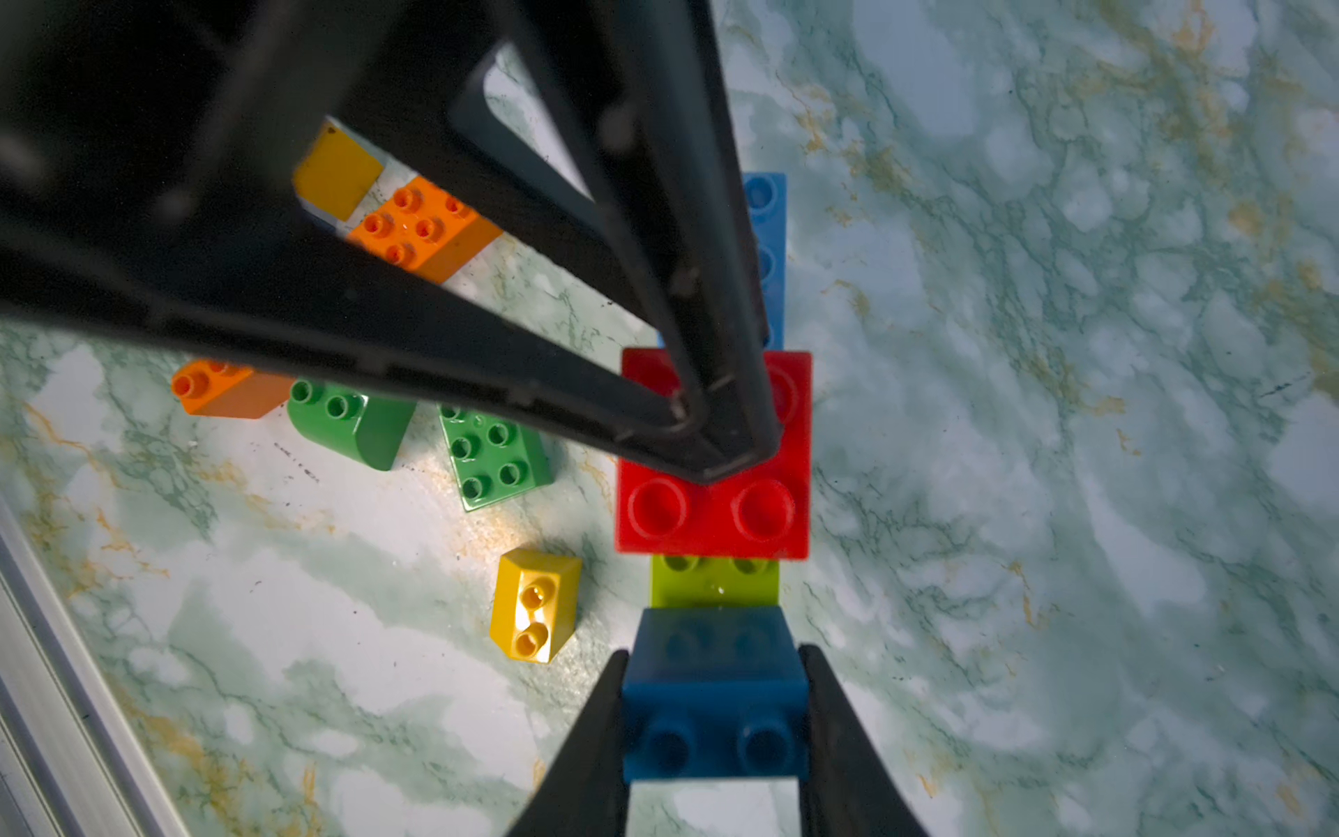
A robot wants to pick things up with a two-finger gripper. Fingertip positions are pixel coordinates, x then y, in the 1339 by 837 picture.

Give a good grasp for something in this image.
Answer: [[476, 588], [599, 605]]

